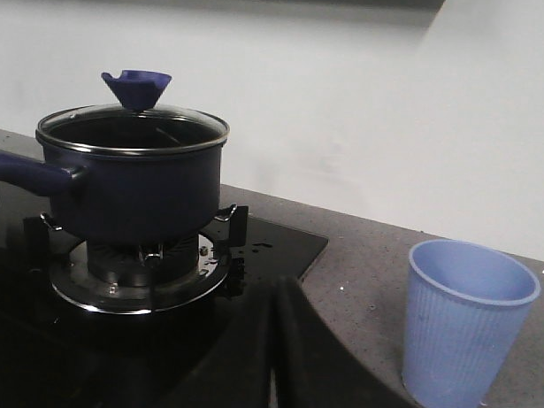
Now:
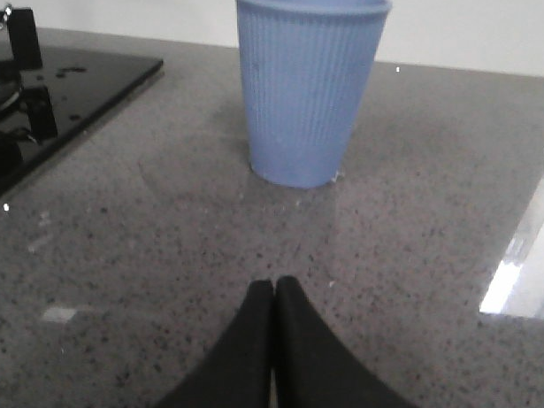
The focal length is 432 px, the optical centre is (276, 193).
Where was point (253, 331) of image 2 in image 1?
on the gripper
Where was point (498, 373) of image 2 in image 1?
out of view
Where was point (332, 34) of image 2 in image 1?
[487, 316]
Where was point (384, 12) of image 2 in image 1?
[531, 301]
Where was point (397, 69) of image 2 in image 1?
out of view
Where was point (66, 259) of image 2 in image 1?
out of view
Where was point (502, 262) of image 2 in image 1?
out of view
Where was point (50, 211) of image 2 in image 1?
hidden
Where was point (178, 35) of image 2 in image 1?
[340, 210]
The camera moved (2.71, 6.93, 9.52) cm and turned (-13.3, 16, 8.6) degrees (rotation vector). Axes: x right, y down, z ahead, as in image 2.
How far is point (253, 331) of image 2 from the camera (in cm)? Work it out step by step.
In image 1: it moves with the camera, so can't triangulate
Estimated depth ≈ 8.6 cm
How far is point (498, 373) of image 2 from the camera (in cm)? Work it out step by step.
In image 1: out of view, so can't triangulate
Estimated depth ≈ 16.2 cm
